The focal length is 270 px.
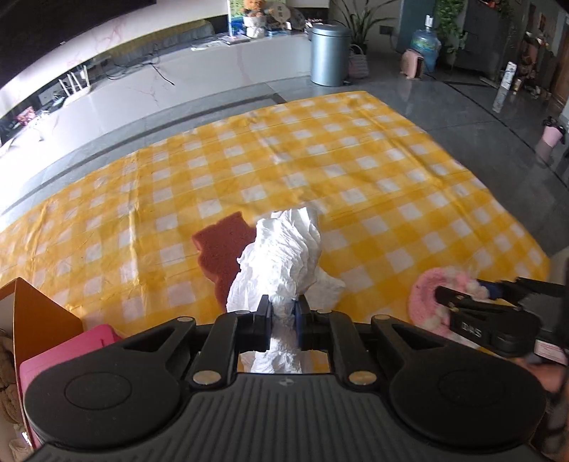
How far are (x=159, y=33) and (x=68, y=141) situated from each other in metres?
0.86

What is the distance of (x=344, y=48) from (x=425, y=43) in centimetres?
108.1

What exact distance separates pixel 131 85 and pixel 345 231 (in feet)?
4.83

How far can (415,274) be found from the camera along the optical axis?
27.5cm

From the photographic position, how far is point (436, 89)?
1.54 m

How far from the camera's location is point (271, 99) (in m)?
1.32

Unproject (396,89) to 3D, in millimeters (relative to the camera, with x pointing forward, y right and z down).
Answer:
(1450, 736, -975)

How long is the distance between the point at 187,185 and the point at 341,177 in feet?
0.72

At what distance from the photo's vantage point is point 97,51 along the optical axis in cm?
98.0

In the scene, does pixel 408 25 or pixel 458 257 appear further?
pixel 408 25

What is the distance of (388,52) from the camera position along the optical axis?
1828 millimetres

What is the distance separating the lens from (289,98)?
132.3cm

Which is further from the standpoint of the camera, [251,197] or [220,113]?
[220,113]

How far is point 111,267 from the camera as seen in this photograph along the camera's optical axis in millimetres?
285

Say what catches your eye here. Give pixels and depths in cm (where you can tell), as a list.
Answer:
- brown sponge [222,249]: 26.2 cm
- open orange box [39,313]
- crumpled white tissue [285,256]
- yellow checked cloth [320,160]: 38.6 cm

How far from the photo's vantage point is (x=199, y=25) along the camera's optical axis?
120.3 cm

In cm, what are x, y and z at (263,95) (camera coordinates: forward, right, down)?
(135.4, -12.3, -80.4)

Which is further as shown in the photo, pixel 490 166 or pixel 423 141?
pixel 490 166
